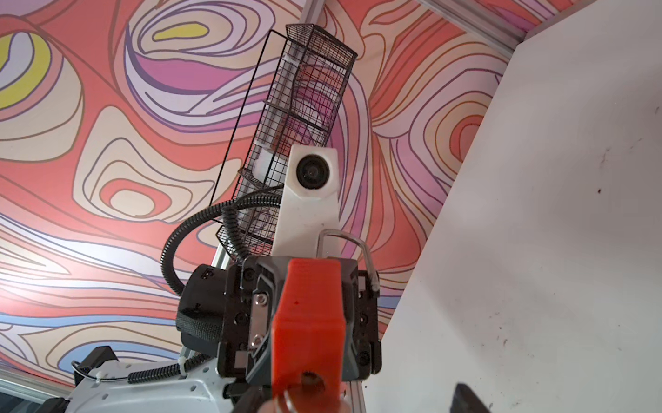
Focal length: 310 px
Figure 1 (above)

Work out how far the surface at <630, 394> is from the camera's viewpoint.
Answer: 195 mm
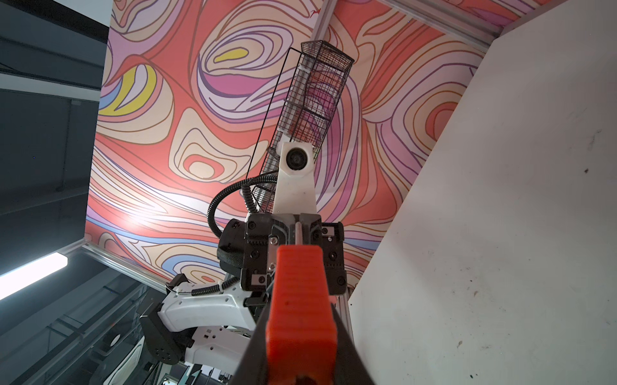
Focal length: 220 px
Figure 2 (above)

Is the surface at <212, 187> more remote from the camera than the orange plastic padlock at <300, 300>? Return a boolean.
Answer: True
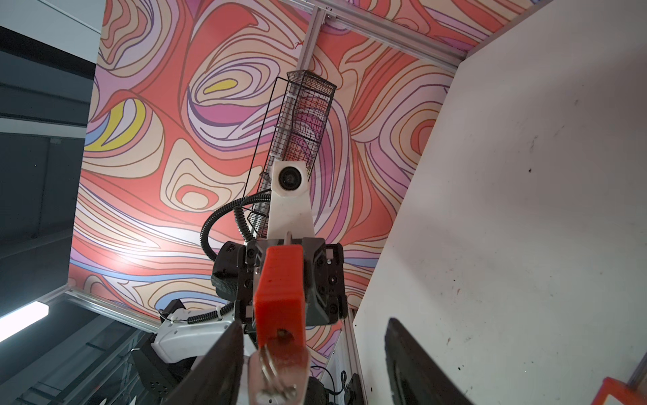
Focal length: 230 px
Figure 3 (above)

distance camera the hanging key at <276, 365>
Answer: 84 mm
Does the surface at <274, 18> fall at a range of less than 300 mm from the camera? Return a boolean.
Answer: False
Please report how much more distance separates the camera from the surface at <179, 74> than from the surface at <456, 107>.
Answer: 146 mm
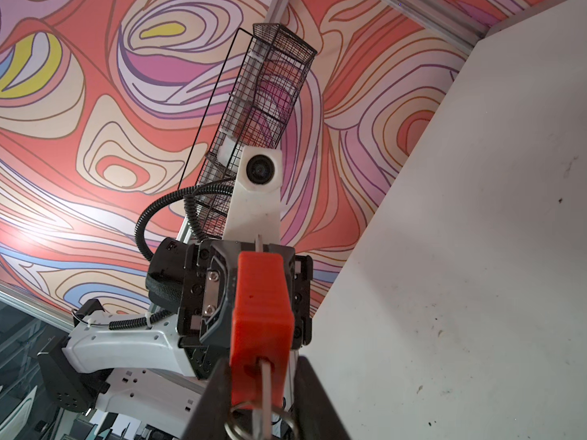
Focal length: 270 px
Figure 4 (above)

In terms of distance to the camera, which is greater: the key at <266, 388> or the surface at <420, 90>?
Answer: The surface at <420, 90>
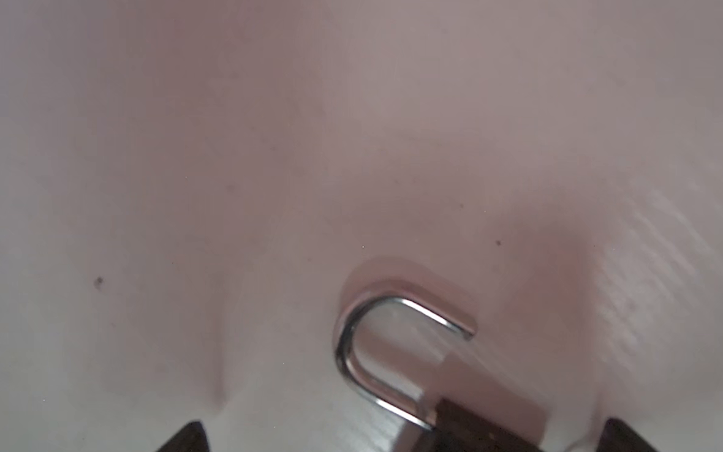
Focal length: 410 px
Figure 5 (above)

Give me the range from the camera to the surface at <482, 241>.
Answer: 89 mm
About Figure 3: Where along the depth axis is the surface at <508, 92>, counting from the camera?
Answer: 357 mm
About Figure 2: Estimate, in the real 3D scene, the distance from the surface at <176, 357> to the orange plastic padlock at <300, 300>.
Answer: 419 mm
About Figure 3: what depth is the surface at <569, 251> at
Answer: 209 mm
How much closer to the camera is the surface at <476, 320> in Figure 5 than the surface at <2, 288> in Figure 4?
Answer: 558 mm
